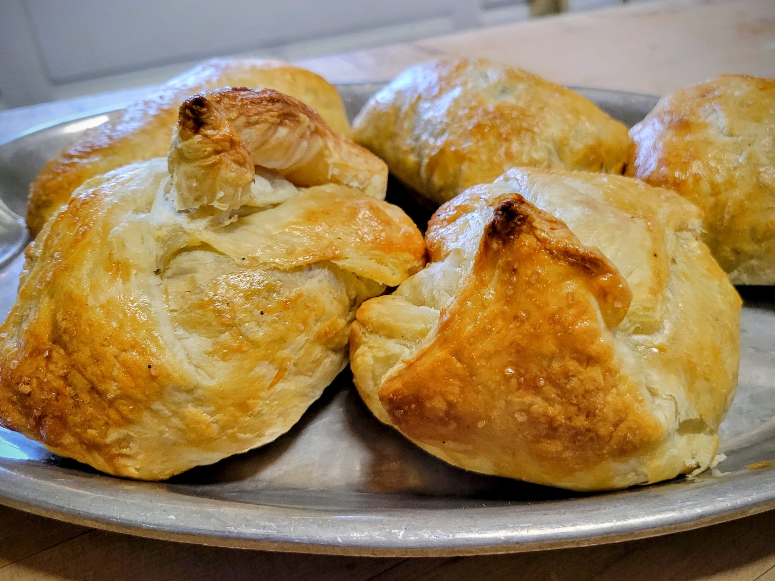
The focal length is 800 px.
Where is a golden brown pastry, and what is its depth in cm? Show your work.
Pixel: (558, 335)
Edge pixels: (350, 341), (738, 329)
Apparent span = sqrt((738 - 350)^2 + (341 - 329)^2) = 388 px
True span: about 10.3 cm
Depth = focal length * true span / apparent span = 800 * 10.3 / 388 = 21.2 cm
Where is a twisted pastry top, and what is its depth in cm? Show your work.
Pixel: (260, 144)
Edge pixels: (170, 145), (386, 166)
Apparent span = sqrt((386 - 170)^2 + (166 - 145)^2) = 217 px
True span: about 6.4 cm
Depth = focal length * true span / apparent span = 800 * 6.4 / 217 = 23.6 cm
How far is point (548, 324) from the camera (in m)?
0.20
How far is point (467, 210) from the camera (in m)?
0.25
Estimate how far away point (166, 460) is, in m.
0.22
